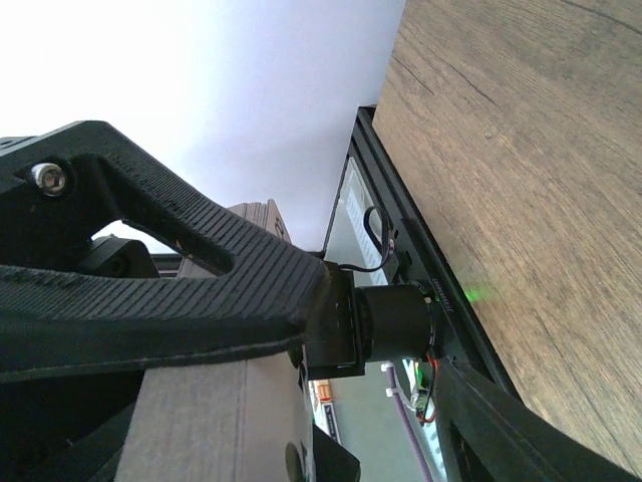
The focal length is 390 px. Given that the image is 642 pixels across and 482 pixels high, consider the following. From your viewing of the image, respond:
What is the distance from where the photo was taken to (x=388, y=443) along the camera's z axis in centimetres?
42.9

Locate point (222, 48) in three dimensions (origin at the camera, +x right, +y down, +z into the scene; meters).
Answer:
(-0.109, -0.215, 0.436)

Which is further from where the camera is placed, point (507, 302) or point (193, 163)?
point (193, 163)

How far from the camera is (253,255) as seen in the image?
0.066m

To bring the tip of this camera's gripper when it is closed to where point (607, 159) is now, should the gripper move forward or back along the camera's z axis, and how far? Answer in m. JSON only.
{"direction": "forward", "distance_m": 0.089}

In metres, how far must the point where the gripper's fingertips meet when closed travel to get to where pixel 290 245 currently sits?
0.043

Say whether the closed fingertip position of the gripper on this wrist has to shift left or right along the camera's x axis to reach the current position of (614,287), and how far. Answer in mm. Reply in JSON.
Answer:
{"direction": "right", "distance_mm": 137}

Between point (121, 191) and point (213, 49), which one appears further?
point (213, 49)

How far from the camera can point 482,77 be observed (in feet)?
0.893

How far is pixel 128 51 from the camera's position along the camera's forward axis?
0.420 metres

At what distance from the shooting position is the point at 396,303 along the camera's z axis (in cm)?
30.9

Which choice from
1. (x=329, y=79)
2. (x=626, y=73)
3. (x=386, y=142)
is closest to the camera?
(x=626, y=73)

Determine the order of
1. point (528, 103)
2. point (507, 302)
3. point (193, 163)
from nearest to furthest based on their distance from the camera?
point (528, 103)
point (507, 302)
point (193, 163)

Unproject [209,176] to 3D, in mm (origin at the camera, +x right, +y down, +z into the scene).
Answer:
(-156, -92, 555)

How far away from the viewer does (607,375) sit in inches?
7.31

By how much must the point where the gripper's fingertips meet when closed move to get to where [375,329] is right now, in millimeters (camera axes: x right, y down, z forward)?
(42, 33, 203)

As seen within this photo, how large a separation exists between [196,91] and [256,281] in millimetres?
465

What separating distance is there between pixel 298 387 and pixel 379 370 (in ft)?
1.344

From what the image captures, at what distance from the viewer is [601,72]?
187 millimetres

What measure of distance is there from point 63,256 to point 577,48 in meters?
0.243

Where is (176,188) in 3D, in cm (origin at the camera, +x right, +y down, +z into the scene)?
(-3.0, -1.1, 8.3)

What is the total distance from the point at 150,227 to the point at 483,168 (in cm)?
24.7

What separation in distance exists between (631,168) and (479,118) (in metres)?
0.118

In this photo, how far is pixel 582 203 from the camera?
0.198 metres

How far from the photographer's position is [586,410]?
19.7 cm

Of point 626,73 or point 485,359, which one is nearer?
point 626,73

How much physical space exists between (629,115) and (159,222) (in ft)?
0.666
